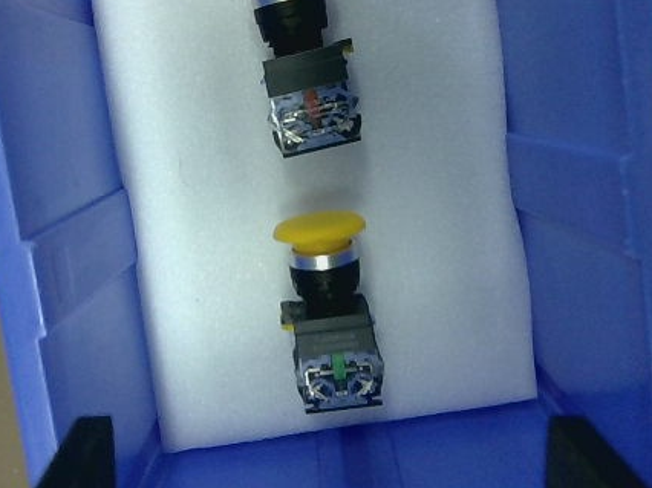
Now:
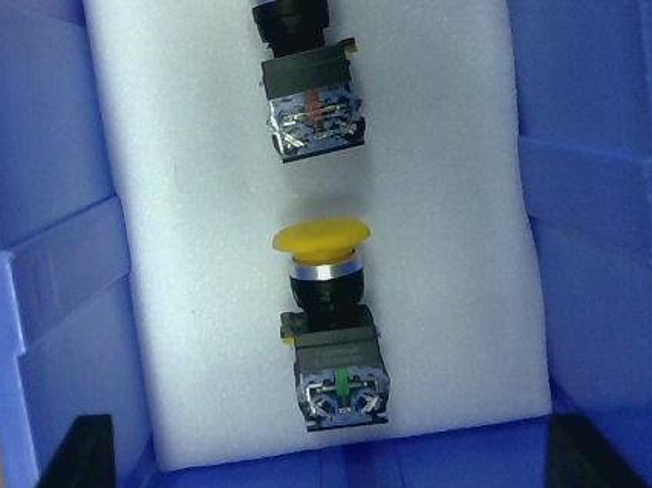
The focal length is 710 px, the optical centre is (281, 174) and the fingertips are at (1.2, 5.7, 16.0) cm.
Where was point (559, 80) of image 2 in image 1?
[544, 81]
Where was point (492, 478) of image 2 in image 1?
[481, 460]
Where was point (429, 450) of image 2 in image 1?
[421, 432]
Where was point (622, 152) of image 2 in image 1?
[600, 149]
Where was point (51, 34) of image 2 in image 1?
[63, 34]
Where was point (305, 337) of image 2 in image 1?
[304, 324]
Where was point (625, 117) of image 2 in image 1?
[604, 117]
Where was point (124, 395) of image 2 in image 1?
[132, 380]
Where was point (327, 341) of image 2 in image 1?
[325, 328]
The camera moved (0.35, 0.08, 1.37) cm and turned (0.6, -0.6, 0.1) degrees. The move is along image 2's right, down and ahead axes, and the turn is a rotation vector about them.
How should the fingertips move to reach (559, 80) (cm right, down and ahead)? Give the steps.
Match in image 1: (544, 81)
Lens distortion: small
With the camera's turn undone = (544, 81) rotated by (-0.6, 0.6, -0.1) degrees = (552, 88)
Shift in y = 88 - 80 = 8 px, too small to triangulate
Depth by eye ~ 24.5 cm
Right of the camera = (x - centre x) * depth / focal length = (559 - 281) * 24.5 / 710 = 9.6 cm
Down from the camera = (y - centre y) * depth / focal length = (80 - 174) * 24.5 / 710 = -3.2 cm
From the fingertips = (right, down, depth) - fingertips = (9.6, -3.2, 24.5) - (1.2, 5.7, 16.0) = (8.4, -8.9, 8.5) cm
Between the fingers? no
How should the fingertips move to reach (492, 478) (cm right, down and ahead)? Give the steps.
Match in image 1: (481, 460)
Lens distortion: small
With the camera's turn undone = (481, 460) rotated by (-0.6, 0.6, -0.1) degrees = (490, 469)
Shift in y = 469 - 478 = -9 px, too small to triangulate
Depth by eye ~ 27.2 cm
Right of the camera = (x - centre x) * depth / focal length = (492 - 281) * 27.2 / 710 = 8.1 cm
Down from the camera = (y - centre y) * depth / focal length = (478 - 174) * 27.2 / 710 = 11.6 cm
From the fingertips = (right, down, depth) - fingertips = (8.1, 11.6, 27.2) - (1.2, 5.7, 16.0) = (6.9, 5.9, 11.2) cm
Between the fingers? no
